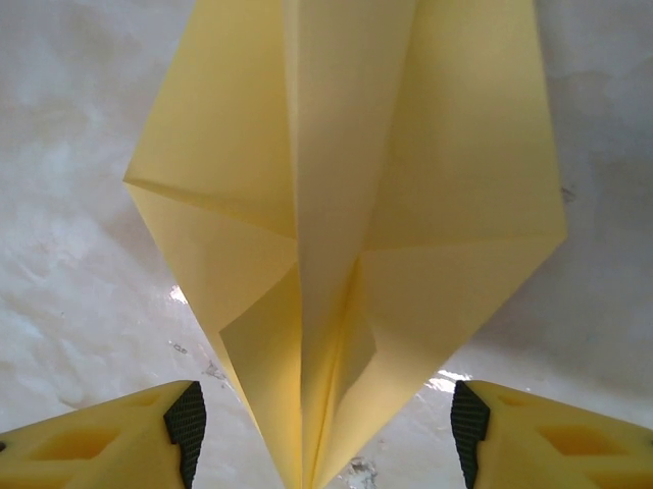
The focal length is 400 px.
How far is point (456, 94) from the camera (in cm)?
9.9
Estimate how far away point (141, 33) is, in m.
0.13
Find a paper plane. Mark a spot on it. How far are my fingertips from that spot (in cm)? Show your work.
Where the fingertips would meet: pixel (329, 400), depth ≈ 9.3 cm
Paper plane: pixel (429, 183), depth ≈ 10.4 cm
Forward = object depth - fingertip depth = 10.4 - 9.3 = 1.1 cm
Right of the fingertips ≈ 2.6 cm
Down from the fingertips ≈ -5.2 cm
Distance = √(forward² + right² + down²) = √(1.1² + 2.6² + (-5.2)²) = 5.9 cm
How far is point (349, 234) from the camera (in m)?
0.10
